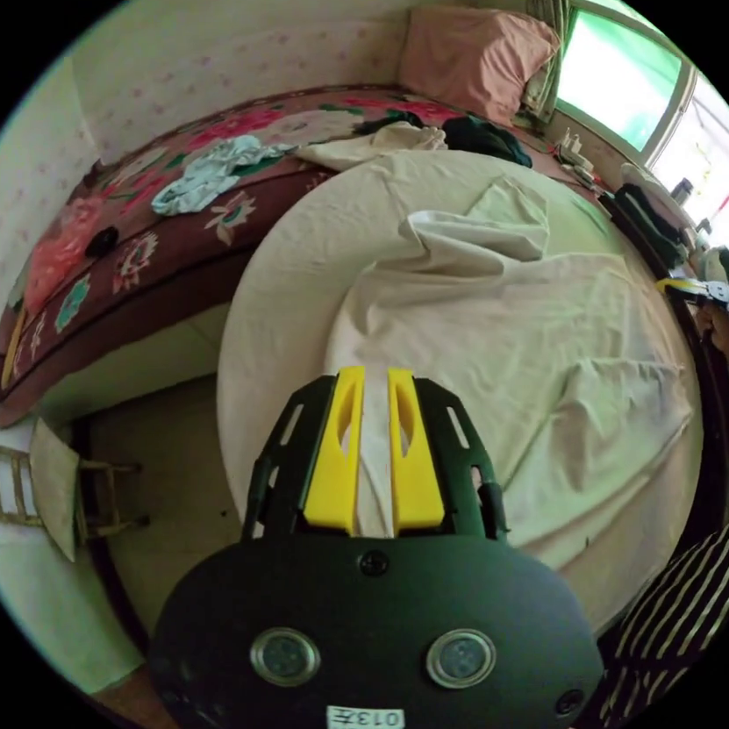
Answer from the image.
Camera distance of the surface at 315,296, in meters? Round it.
approximately 0.26 meters
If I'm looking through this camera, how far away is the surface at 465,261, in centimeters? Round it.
approximately 23 centimeters
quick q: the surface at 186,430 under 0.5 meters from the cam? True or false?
false
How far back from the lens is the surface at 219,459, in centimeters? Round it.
approximately 86 centimeters
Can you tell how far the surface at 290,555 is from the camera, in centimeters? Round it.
approximately 4 centimeters
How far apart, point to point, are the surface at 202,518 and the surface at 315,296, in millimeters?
approximately 1077 millimeters
